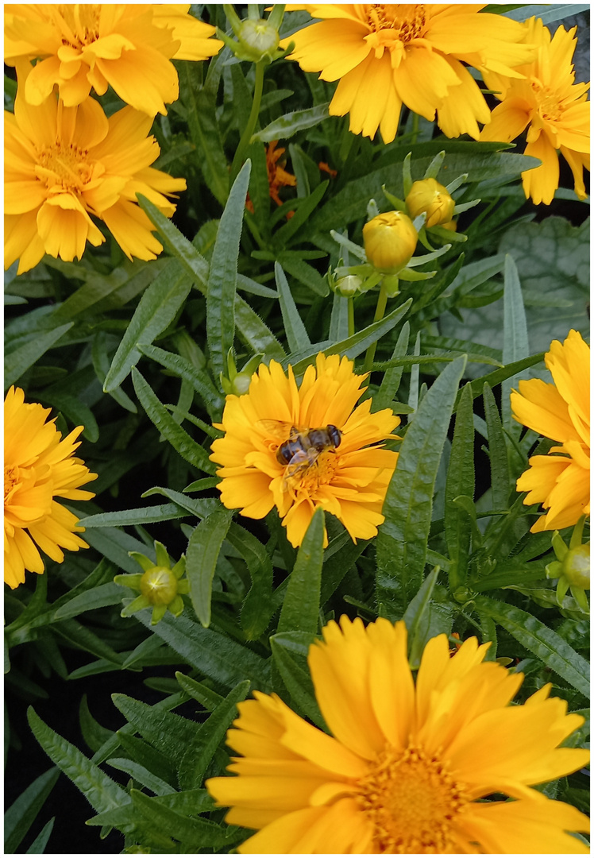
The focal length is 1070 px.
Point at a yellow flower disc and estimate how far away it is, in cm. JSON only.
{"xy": [401, 755], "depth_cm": 16.9}
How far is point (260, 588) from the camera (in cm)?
20.8
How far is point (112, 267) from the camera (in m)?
0.26
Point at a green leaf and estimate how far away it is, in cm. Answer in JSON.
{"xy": [414, 496], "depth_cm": 18.8}
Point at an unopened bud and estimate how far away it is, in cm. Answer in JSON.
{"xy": [389, 241], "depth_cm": 19.3}
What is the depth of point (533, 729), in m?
0.17
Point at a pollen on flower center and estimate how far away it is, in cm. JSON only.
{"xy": [410, 802], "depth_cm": 16.7}
